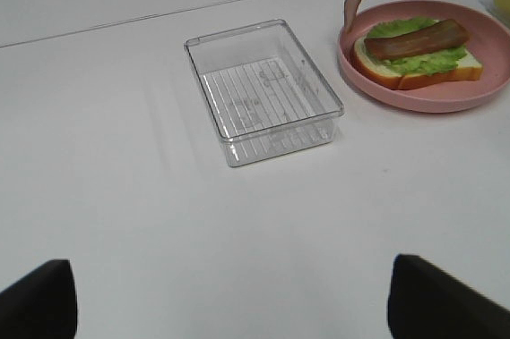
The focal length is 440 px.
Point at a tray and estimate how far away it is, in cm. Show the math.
Location: (264, 88)
Opposite edges: (208, 108), (319, 71)
Size in the image = sqrt((319 - 208)^2 + (108 - 71)^2) = 117 px
Real size: about 13.9 cm
Distance = focal length * real size / size in the image = 440 * 13.9 / 117 = 52.3 cm
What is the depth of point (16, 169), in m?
0.493
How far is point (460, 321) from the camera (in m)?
0.089
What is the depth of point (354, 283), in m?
0.379
